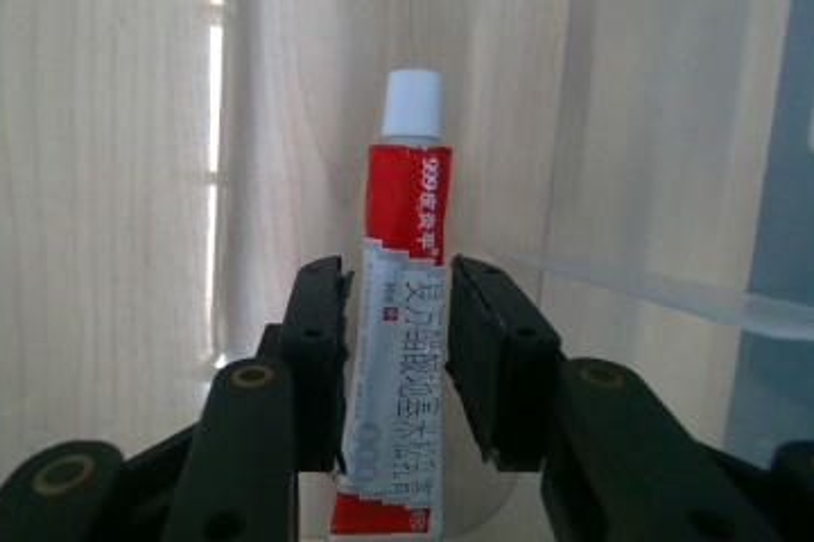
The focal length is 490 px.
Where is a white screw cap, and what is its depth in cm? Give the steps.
Position in the image: (414, 91)
Opposite edges: (411, 135), (414, 70)
Apparent span = √((414 - 411)² + (135 - 70)²) = 65 px
True span ≈ 1.2 cm
Depth = focal length · true span / apparent span = 490 · 1.2 / 65 = 9.0 cm
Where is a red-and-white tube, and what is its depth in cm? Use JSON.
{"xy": [390, 484], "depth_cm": 9.5}
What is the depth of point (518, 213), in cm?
14.6
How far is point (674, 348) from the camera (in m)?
0.155
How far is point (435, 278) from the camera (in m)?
0.095
